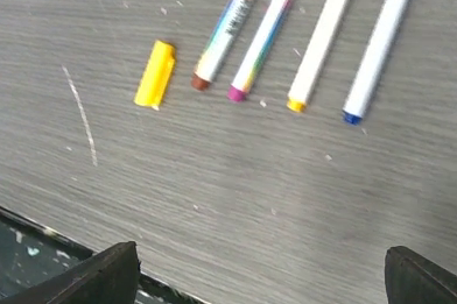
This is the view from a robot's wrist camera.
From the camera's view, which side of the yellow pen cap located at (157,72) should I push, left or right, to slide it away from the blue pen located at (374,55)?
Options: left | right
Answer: right
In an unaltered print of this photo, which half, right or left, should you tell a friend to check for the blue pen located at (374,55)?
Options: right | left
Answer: right
